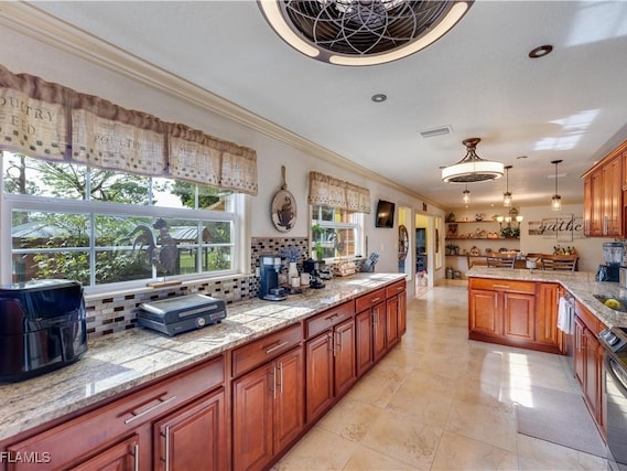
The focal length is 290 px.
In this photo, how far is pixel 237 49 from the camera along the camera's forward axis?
5.12 ft

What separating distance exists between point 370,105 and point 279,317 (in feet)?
5.52

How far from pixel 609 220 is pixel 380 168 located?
2.56m

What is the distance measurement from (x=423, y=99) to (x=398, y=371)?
252cm

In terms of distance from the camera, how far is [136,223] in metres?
1.85

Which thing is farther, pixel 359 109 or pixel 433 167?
pixel 433 167

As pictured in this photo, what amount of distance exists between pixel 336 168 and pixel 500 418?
2.97 m

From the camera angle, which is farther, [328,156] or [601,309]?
[328,156]

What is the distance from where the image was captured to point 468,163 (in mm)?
2643

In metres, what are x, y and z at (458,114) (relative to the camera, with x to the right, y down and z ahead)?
(1.19, -0.99, 2.27)

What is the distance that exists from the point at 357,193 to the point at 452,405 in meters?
2.63

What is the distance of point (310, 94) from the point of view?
202cm

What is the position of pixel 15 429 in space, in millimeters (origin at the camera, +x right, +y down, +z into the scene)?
(-818, 535, 833)

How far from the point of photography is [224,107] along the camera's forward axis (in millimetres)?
2159

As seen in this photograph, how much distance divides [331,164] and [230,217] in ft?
5.40

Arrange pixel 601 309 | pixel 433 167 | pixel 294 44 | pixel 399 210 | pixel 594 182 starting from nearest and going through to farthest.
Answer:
pixel 294 44 < pixel 601 309 < pixel 594 182 < pixel 433 167 < pixel 399 210

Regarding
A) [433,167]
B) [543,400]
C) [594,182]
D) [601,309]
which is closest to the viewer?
[601,309]

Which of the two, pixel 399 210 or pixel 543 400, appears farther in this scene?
pixel 399 210

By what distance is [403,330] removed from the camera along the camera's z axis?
367 centimetres

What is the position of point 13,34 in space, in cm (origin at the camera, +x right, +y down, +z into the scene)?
(-132, -89, 134)

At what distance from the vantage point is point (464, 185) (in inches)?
221

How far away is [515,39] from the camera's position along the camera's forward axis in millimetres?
1387

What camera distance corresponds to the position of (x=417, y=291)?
687 centimetres
